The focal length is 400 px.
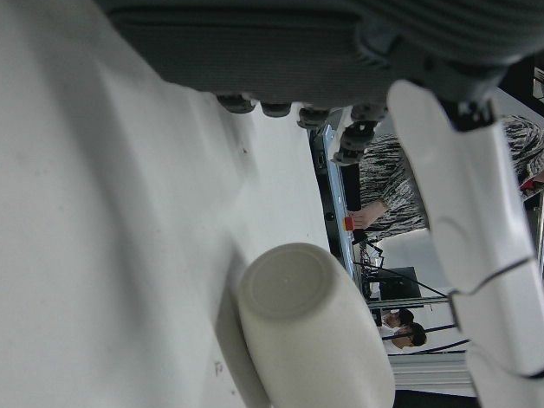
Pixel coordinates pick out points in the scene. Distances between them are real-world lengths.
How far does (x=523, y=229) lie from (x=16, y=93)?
0.128 m

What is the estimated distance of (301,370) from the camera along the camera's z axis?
0.611ft

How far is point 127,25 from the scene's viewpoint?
0.267 ft

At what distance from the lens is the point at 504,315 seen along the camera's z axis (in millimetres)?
96

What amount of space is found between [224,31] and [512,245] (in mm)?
78

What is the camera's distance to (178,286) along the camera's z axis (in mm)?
169

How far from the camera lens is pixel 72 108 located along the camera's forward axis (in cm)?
12.1

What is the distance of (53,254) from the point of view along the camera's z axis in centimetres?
10.9

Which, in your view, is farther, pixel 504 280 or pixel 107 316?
pixel 107 316

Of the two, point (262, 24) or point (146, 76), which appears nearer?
point (262, 24)

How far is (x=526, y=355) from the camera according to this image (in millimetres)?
98

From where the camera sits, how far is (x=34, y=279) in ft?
0.335

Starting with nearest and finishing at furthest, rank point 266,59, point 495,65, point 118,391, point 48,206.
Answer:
point 495,65, point 266,59, point 48,206, point 118,391

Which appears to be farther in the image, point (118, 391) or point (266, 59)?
point (118, 391)

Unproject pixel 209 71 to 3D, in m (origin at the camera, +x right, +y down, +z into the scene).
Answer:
(-0.015, -0.031, 0.093)

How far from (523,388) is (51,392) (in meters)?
0.124

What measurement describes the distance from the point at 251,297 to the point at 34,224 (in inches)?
4.37

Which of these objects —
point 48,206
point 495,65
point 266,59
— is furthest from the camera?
point 48,206

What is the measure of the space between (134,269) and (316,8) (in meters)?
0.109

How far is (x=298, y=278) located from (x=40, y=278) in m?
0.118

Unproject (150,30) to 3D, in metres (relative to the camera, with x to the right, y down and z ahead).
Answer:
(-0.025, -0.036, 0.082)

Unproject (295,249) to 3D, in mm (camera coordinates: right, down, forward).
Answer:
(12, 22, 198)

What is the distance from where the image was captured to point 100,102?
0.442 feet
